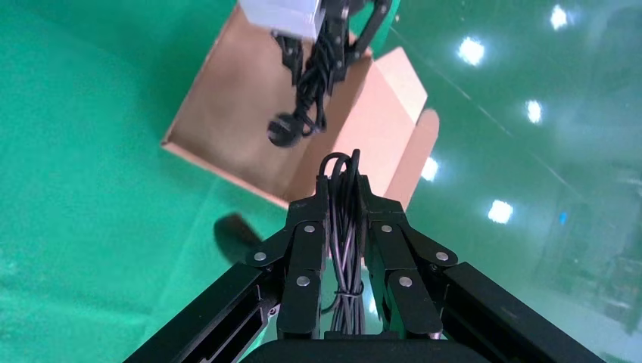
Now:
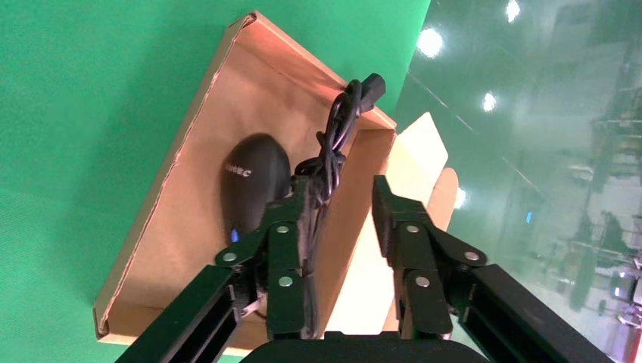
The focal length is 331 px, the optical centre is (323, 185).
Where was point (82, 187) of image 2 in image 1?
[158, 62]
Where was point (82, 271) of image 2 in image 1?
[155, 115]
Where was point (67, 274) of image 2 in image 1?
[146, 114]
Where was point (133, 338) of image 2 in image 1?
[181, 150]
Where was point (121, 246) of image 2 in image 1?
[177, 105]
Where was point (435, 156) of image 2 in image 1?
[414, 93]
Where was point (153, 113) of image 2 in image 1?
[201, 23]
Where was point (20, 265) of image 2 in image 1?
[123, 101]
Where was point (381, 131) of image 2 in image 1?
[362, 59]
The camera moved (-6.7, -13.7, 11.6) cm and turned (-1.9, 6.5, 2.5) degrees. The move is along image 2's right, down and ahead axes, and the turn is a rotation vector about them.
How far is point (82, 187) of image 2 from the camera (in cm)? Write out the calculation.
Match in image 1: (158, 62)
Lens distortion: small
With the camera's turn undone = (158, 62) rotated by (1.9, -6.5, -2.5) degrees = (99, 49)
Disparity in y = 49 - 187 = -138 px
Pixels from centre = 49 - 185 = -136 px
Depth = (focal length × move down - pixels from centre × move ahead) / disparity = (331 × (-13.7) - (-136) × 11.6) / (-138) = (-4534.7 - (-1577.6)) / (-138) = -2957.1 / (-138) = 21.4 cm
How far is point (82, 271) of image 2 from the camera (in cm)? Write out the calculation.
Match in image 1: (155, 115)
Lens distortion: small
With the camera's turn undone = (155, 115) rotated by (1.9, -6.5, -2.5) degrees = (100, 107)
Disparity in y = 107 - 271 = -164 px
Pixels from centre = 107 - 185 = -78 px
Depth = (focal length × move down - pixels from centre × move ahead) / disparity = (331 × (-13.7) - (-78) × 11.6) / (-164) = (-4534.7 - (-904.8)) / (-164) = -3629.9 / (-164) = 22.1 cm
